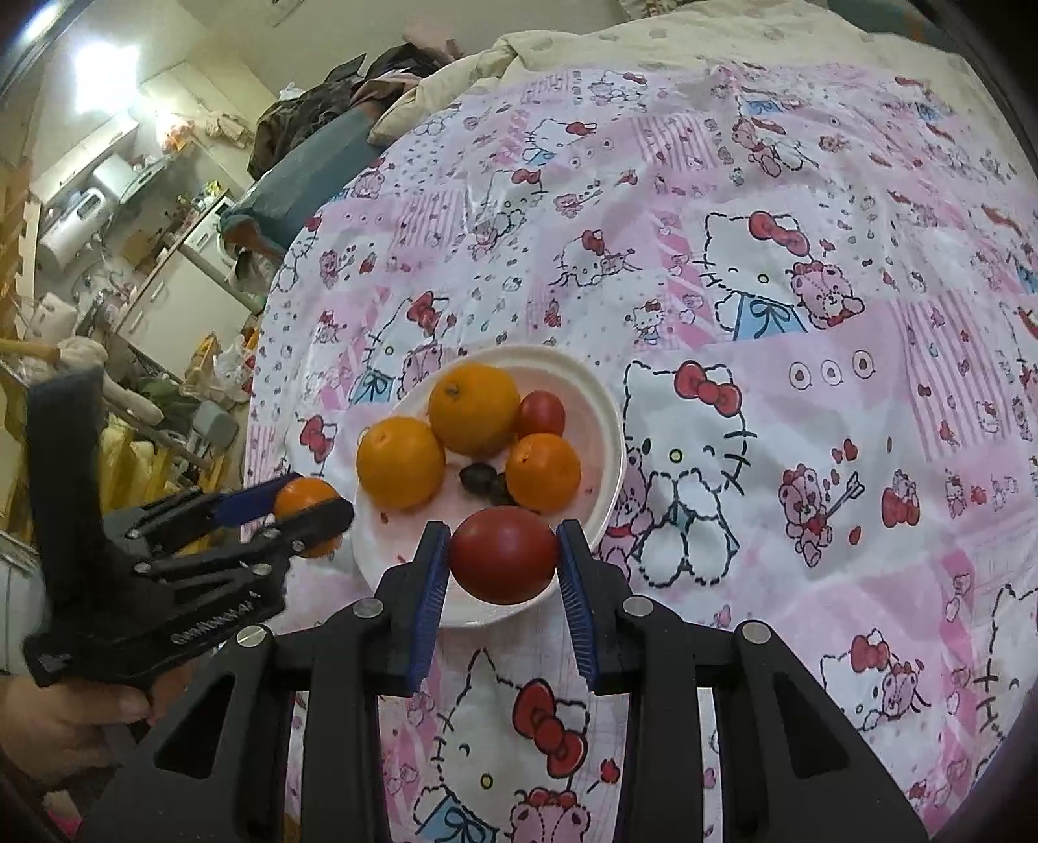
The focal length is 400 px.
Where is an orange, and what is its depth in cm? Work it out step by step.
Pixel: (542, 469)
Opposite edges: (508, 458), (579, 485)
Apparent size = sqrt((579 - 508)**2 + (485 - 458)**2) = 76 px
Actual size ~ 4.3 cm
Depth = focal length * actual size / apparent size = 400 * 4.3 / 76 = 22.6 cm
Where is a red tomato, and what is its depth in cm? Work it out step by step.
Pixel: (503, 554)
Opposite edges: (467, 518), (540, 591)
Apparent size = sqrt((540 - 467)**2 + (591 - 518)**2) = 103 px
Actual size ~ 3.0 cm
Depth = focal length * actual size / apparent size = 400 * 3.0 / 103 = 11.7 cm
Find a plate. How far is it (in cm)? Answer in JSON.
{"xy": [383, 537], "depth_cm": 26.7}
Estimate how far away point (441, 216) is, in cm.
44.6
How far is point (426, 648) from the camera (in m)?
0.076
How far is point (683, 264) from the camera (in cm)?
26.4
